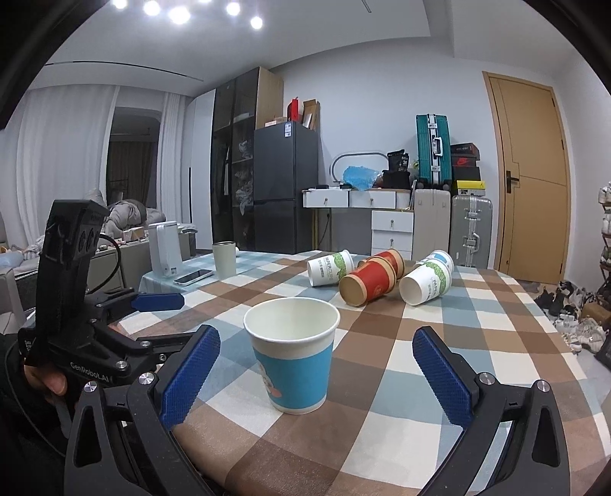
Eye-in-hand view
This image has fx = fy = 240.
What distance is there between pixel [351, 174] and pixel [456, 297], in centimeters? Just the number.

178

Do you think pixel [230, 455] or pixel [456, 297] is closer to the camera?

pixel [230, 455]

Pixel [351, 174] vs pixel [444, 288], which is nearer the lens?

pixel [444, 288]

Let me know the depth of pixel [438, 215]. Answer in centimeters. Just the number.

166

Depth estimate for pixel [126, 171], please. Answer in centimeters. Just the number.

308

